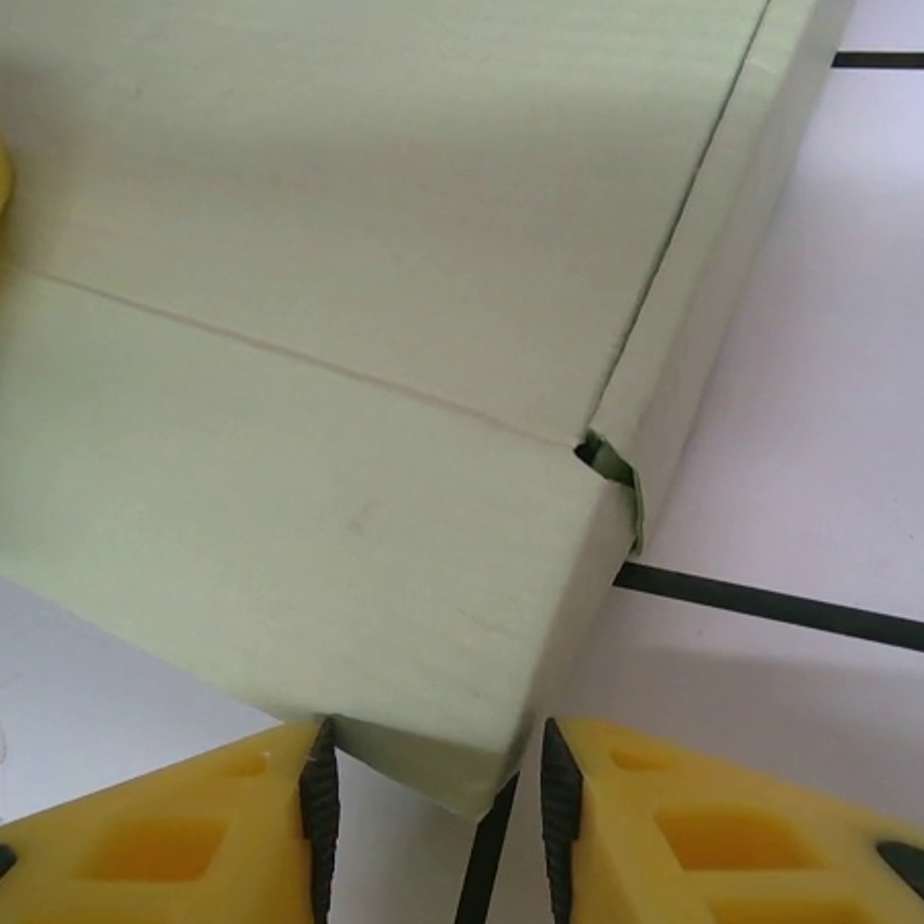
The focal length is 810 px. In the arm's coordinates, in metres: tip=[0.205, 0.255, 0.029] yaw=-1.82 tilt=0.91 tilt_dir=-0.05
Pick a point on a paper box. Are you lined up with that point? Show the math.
Paper box: at (309, 382)
Going straight down, the gripper lands at: (441, 764)
Error right in the picture ≈ -0.014 m
Error up in the picture ≈ 0.046 m
Picture right, in the arm's axes = (cos(yaw), sin(yaw)) = (cos(-1.82), sin(-1.82)) = (-0.247, -0.969)
Picture up, in the arm's axes = (-sin(yaw), cos(yaw)) = (0.969, -0.247)
Move = error right × picture right + error up × picture up = -0.014 × (-0.247, -0.969) + 0.046 × (0.969, -0.247) = (0.048, 0.002) m
Goal = tip + move = (0.205, 0.255) + (0.048, 0.002) = (0.253, 0.257) m
Length of the move = √(0.048² + 0.002²) = 0.048 m
Lined up (within 0.02 m)? 0.048 ≥ 0.02, so no
